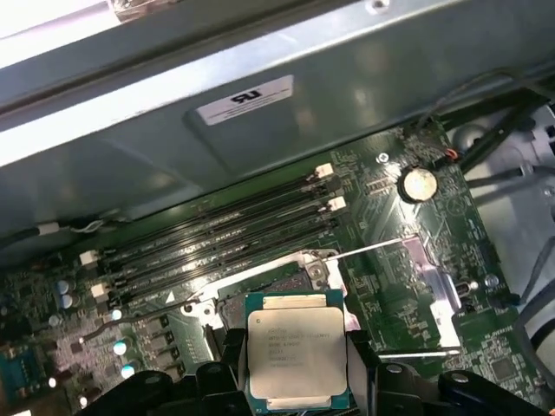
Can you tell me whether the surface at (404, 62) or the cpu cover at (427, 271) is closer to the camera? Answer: the surface at (404, 62)
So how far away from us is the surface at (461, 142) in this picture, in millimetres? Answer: 231 millimetres
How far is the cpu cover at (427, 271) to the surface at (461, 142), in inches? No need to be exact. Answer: 4 inches
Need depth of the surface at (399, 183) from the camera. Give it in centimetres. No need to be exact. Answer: 21 centimetres
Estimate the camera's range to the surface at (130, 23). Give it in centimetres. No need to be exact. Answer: 7 centimetres
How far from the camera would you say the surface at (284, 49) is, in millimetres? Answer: 69 millimetres
